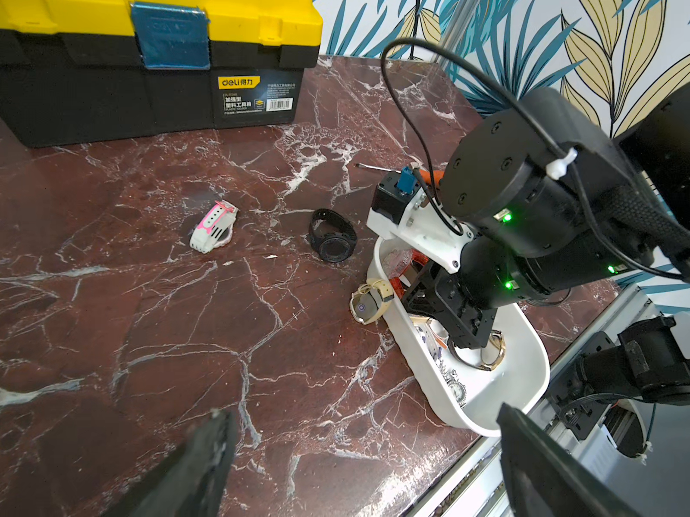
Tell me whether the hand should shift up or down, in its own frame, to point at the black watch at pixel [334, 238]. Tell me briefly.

Move the gripper down.

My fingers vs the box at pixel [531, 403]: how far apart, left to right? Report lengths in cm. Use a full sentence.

Measured left/right from the fingertips, the box at pixel [531, 403] sits 18.4 cm right.

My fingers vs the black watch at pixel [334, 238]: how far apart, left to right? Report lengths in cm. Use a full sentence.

Measured left/right from the fingertips, the black watch at pixel [334, 238] sits 4.0 cm left.

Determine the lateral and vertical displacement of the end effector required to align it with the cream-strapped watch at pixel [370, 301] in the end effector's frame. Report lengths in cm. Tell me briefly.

It's 0.5 cm right and 10.4 cm down.

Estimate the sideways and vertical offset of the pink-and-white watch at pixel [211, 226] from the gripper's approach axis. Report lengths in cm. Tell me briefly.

Move 16.9 cm left and 2.7 cm down.

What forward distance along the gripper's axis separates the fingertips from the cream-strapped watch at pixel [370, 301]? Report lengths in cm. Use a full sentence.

Moving straight along its axis, the tool tip reaches the level of the cream-strapped watch at pixel [370, 301] after 21.3 cm.

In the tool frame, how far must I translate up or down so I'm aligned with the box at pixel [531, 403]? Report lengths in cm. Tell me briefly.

It's 19.3 cm down in the gripper's frame.

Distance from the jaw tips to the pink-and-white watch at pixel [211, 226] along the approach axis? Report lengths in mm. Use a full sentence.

The axial distance from the jaws to the pink-and-white watch at pixel [211, 226] is 235 mm.

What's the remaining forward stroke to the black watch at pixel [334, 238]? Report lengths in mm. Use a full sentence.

The forward distance from the fingertips along the gripper's pointing direction to the black watch at pixel [334, 238] is 268 mm.

